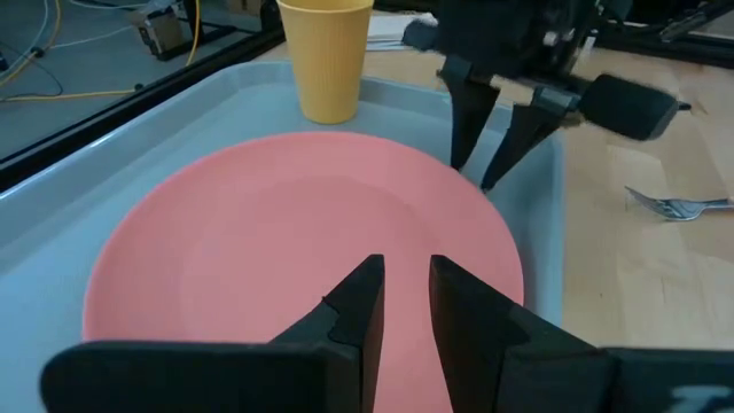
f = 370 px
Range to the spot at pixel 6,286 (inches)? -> Looks like 8.4 inches.
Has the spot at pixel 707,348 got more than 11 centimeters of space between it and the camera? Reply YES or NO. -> YES
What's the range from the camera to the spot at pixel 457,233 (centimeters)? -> Close to 24.9 centimeters.
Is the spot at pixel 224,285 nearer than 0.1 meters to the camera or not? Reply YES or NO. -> NO
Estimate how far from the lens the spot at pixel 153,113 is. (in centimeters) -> Roughly 31.2 centimeters from the viewpoint.
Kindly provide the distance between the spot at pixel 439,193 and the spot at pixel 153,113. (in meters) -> 0.248 meters
